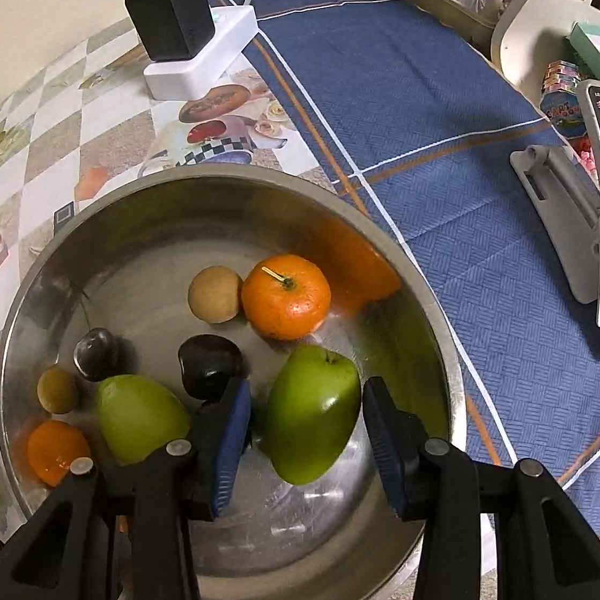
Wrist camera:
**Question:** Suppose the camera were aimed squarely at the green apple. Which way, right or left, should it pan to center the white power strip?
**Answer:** left

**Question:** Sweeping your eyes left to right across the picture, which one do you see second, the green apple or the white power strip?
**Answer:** the green apple

